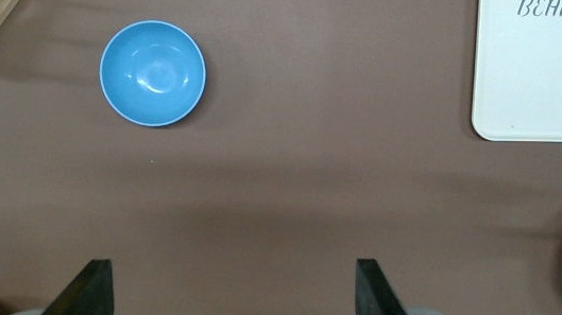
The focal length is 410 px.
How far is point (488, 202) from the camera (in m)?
0.600
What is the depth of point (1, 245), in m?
0.589
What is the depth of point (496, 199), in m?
0.601
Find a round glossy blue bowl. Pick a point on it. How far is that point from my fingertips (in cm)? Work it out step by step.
Where the fingertips would meet: pixel (235, 268), depth ≈ 16.4 cm
Round glossy blue bowl: pixel (153, 68), depth ≈ 56.0 cm
Forward = object depth - fingertip depth = 56.0 - 16.4 = 39.6 cm
Right of the fingertips ≈ -13.7 cm
Down from the fingertips ≈ -12.3 cm
Straight-line distance = √(forward² + right² + down²) = √(39.6² + (-13.7)² + (-12.3)²) = 43.7 cm
